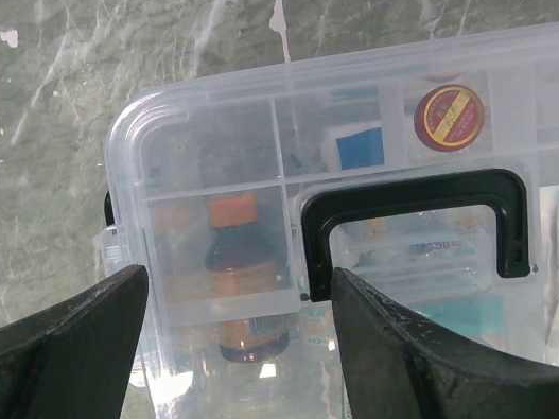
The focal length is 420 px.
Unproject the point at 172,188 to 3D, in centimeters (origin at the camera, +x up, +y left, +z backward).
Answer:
(0.8, 3.9, -15.0)

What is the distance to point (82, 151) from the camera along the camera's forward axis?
0.908ft

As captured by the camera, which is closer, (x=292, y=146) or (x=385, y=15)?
(x=292, y=146)

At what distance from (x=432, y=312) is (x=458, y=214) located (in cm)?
3.8

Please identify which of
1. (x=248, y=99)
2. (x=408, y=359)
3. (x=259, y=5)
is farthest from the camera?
(x=259, y=5)

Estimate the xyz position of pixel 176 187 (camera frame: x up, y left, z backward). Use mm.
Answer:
(8, 37, -150)

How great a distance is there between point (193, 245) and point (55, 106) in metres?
0.19

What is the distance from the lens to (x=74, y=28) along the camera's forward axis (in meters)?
0.27

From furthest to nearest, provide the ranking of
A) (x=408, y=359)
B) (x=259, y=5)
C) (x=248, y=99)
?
(x=259, y=5) → (x=248, y=99) → (x=408, y=359)

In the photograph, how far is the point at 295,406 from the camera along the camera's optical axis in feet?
0.54

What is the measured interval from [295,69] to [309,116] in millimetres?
17

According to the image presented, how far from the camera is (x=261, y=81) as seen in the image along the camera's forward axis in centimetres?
14.7

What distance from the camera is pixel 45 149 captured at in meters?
0.28

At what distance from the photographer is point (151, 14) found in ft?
0.88

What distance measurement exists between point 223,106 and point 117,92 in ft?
0.52

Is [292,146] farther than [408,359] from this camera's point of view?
Yes

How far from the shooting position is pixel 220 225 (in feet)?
0.50

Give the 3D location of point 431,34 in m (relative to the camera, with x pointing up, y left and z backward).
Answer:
(0.111, -0.096, -0.273)

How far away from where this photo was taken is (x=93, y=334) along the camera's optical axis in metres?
0.10

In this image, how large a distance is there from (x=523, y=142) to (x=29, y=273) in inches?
11.99

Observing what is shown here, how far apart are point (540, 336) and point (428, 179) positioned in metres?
0.08

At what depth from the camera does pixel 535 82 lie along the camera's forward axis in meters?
0.15
